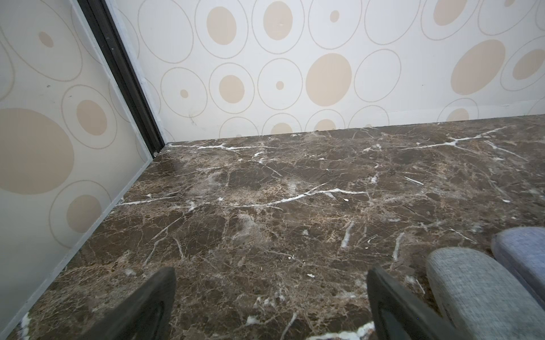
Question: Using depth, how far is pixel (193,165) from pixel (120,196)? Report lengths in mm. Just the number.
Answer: 164

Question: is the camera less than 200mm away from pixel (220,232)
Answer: No

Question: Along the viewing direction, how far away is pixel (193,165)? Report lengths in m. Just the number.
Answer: 0.379

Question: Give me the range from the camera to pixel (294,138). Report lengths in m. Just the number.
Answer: 0.435

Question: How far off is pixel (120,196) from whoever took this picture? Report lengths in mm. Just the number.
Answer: 387

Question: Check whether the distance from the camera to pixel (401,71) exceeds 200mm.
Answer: Yes

